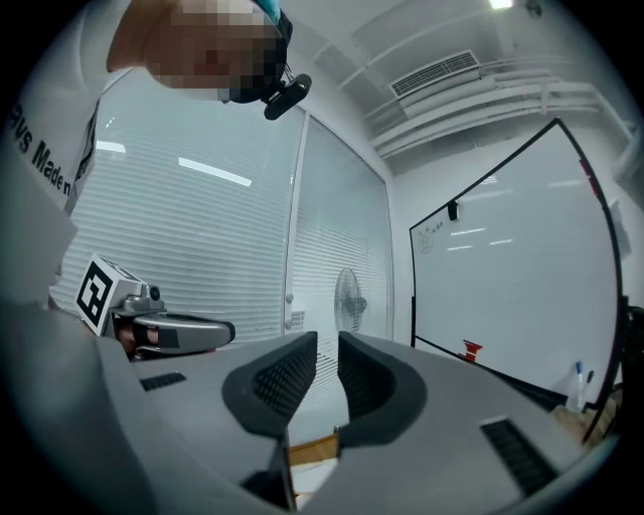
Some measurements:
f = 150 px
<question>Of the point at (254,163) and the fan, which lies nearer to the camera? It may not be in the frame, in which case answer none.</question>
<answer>the point at (254,163)</answer>
